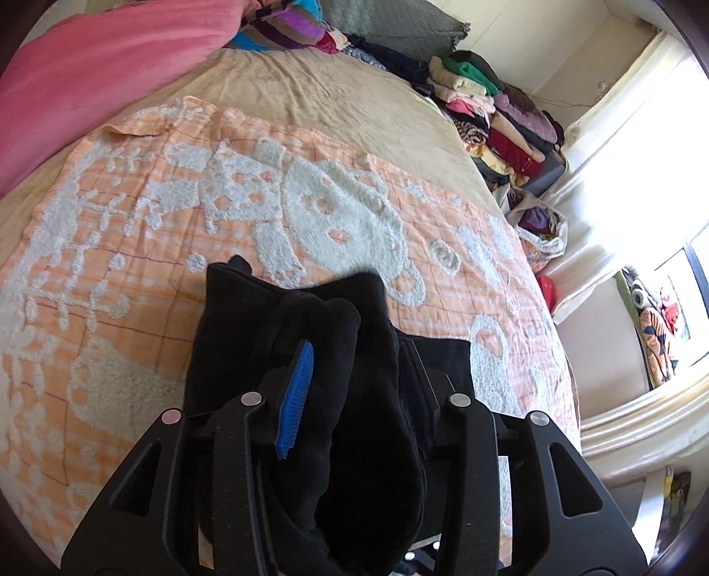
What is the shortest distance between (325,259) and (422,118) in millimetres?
905

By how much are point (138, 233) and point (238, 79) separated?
0.487 m

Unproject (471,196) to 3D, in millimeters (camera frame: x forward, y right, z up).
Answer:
(676, 322, 239)

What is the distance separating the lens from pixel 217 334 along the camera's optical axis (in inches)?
7.23

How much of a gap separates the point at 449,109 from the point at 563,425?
5.037ft

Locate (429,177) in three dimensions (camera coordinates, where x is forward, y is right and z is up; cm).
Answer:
(59.5, 17.8, 25.1)

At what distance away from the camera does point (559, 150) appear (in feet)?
4.567

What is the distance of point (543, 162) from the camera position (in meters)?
1.376

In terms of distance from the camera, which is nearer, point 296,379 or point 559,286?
point 296,379

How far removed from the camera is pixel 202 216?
0.834 ft

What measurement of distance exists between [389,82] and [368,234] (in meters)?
1.122

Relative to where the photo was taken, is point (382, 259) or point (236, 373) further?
point (382, 259)

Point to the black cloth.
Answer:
(337,336)

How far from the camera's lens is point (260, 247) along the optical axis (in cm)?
27.3

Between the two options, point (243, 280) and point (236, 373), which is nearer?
point (236, 373)

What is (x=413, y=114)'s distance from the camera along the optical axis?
867mm

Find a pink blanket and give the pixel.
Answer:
(96,75)

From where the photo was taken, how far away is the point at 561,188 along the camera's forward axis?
135.2cm

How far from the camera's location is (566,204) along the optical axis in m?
1.378
